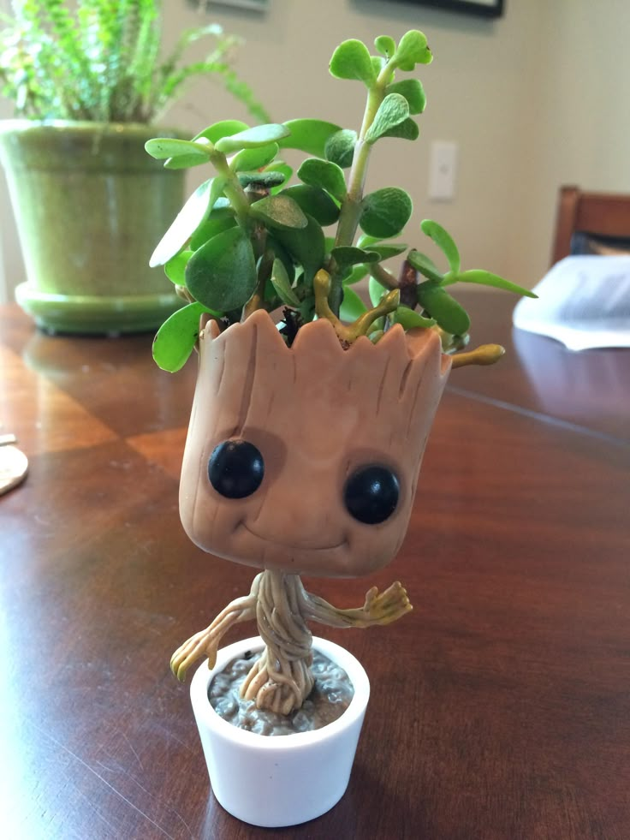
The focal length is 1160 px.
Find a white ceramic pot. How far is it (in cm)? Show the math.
Position in the image: (279, 759)
Endpoints: (209, 771), (361, 723)
Span in pixels = sqrt((361 - 209)**2 + (771 - 723)**2) = 159 px
Physical span ~ 3.2 cm
Distance = focal length * physical span / span in pixels = 1160 * 3.2 / 159 = 23.3 cm
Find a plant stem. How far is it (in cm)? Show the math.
Position in the image: (356, 183)
Endpoints: (332, 310), (385, 67)
Span in pixels = sqrt((385 - 332)**2 + (310 - 67)**2) = 249 px
Physical span ~ 5.0 cm
Distance = focal length * physical span / span in pixels = 1160 * 5.0 / 249 = 23.3 cm
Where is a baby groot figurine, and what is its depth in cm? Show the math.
Position in the image: (305, 479)
Endpoints: (257, 705), (332, 328)
Span in pixels = sqrt((332 - 257)**2 + (705 - 328)**2) = 384 px
Physical span ~ 7.5 cm
Distance = focal length * physical span / span in pixels = 1160 * 7.5 / 384 = 22.7 cm
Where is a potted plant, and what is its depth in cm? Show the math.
Position in the image: (302, 408)
Endpoints: (266, 822), (344, 43)
Span in pixels = sqrt((344 - 266)**2 + (822 - 43)**2) = 783 px
Physical span ~ 15.5 cm
Distance = focal length * physical span / span in pixels = 1160 * 15.5 / 783 = 23.0 cm
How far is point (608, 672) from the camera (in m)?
0.28
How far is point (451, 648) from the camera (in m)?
0.29
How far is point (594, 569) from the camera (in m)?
0.34
